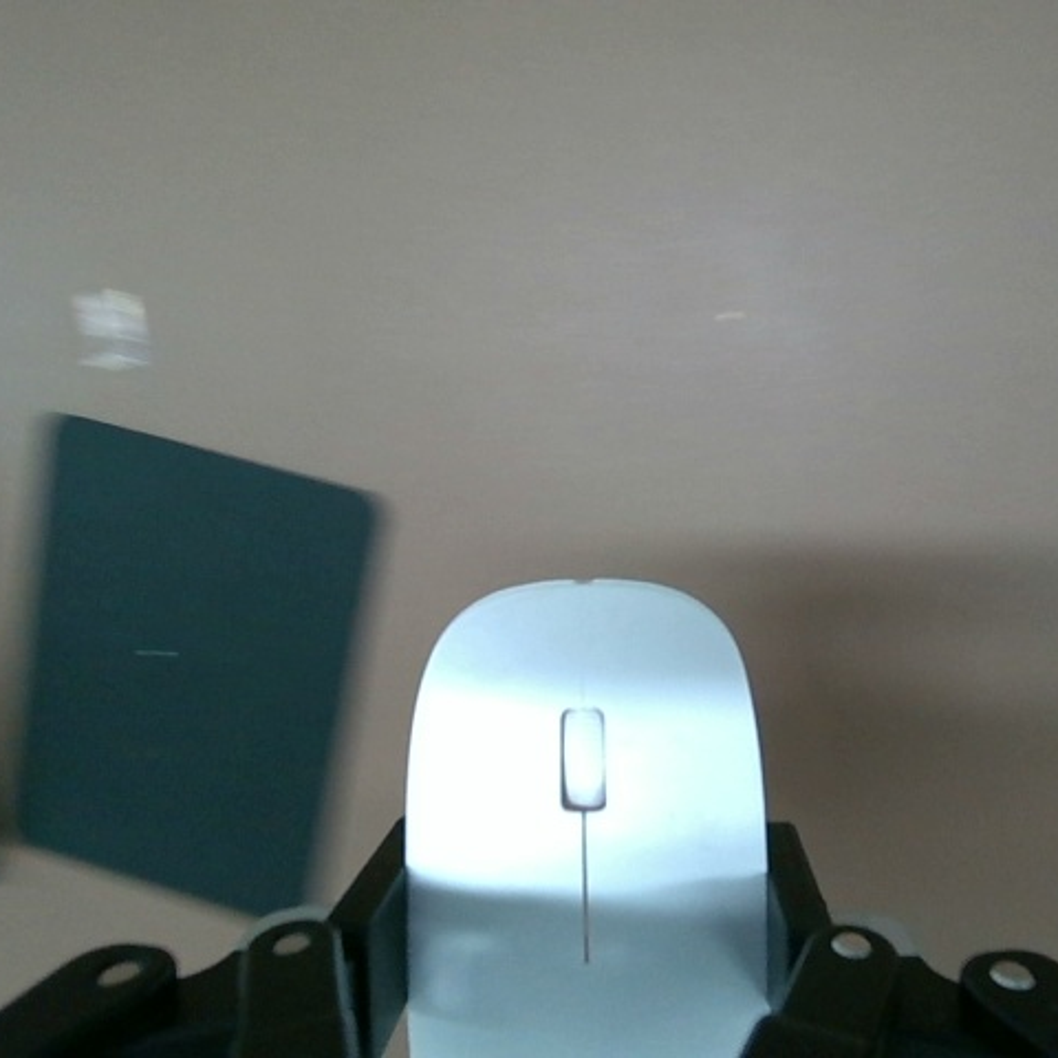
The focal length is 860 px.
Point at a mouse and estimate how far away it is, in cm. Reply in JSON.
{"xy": [589, 854], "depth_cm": 14.0}
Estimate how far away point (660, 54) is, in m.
0.306
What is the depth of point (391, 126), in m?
0.326
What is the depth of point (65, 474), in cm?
37.2
